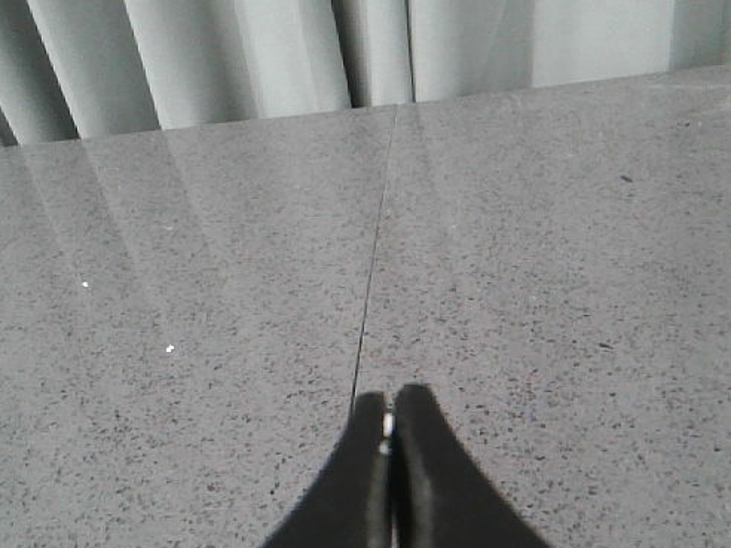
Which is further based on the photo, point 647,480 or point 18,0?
point 18,0

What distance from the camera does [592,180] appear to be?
494 mm

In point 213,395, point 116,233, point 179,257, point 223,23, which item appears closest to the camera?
point 213,395

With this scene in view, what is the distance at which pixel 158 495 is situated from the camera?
0.326m

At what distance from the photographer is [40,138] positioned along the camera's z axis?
744 mm

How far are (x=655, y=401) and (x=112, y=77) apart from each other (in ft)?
1.963

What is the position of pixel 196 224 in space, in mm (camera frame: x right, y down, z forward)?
(-122, -36, 533)

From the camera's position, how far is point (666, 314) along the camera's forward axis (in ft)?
1.210

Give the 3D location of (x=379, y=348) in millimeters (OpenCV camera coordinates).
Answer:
(7, 39, 383)

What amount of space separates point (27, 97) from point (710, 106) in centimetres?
62.0

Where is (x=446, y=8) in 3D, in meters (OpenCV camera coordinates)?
(0.070, -0.228, 0.620)

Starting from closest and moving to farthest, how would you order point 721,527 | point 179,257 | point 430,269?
point 721,527, point 430,269, point 179,257

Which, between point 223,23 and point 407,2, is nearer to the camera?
point 407,2

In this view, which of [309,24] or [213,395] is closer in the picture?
[213,395]

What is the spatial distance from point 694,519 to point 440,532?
237mm

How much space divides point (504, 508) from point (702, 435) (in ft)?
0.848

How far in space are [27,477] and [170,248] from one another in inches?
7.73

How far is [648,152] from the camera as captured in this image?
1.686 feet

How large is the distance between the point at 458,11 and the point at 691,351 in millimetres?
391

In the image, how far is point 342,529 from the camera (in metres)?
0.076

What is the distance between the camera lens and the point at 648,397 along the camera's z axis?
0.325m

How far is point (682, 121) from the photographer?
0.549m

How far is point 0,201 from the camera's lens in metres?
0.623
